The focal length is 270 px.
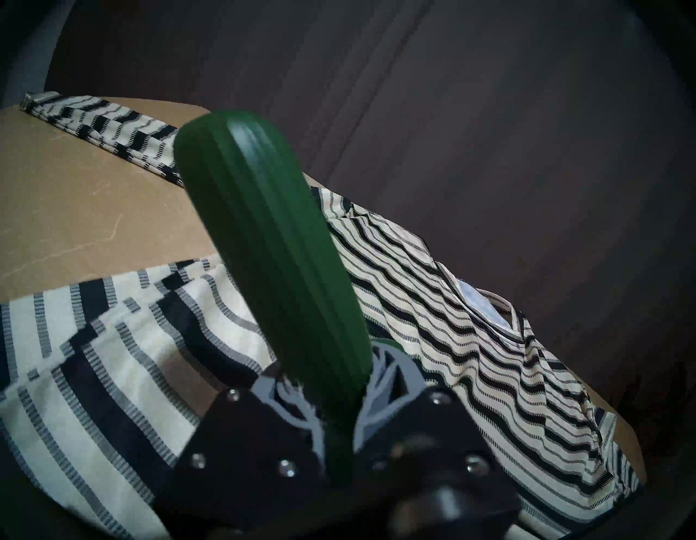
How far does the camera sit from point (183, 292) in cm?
14.4

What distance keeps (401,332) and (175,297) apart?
181 mm

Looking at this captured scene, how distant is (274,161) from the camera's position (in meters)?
0.068

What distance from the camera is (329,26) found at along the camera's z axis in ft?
2.704

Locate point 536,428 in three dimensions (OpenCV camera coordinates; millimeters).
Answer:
(193, 160, 226)

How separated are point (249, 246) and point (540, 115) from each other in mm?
1080

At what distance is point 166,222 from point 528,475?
35.2cm

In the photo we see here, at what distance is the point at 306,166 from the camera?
1051 millimetres

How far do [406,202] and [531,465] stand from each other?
0.917 metres

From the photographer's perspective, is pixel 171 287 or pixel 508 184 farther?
pixel 508 184

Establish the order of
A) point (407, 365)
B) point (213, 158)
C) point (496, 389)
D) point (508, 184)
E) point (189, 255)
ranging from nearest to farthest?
point (213, 158) < point (407, 365) < point (189, 255) < point (496, 389) < point (508, 184)

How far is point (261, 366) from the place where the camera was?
13.9 centimetres

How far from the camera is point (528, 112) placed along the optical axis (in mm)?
758

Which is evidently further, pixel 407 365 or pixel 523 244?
pixel 523 244

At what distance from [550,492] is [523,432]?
0.200ft

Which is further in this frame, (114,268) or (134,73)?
(134,73)

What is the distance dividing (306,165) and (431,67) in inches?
22.54

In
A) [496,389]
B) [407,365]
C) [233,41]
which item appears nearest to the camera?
[407,365]

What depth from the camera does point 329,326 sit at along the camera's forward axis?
3.10 inches

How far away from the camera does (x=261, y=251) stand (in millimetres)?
69

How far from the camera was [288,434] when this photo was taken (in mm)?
65

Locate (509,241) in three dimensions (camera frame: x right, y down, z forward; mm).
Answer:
(610, -98, 928)

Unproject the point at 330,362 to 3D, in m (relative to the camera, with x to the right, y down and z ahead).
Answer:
(-0.004, 0.030, 0.082)
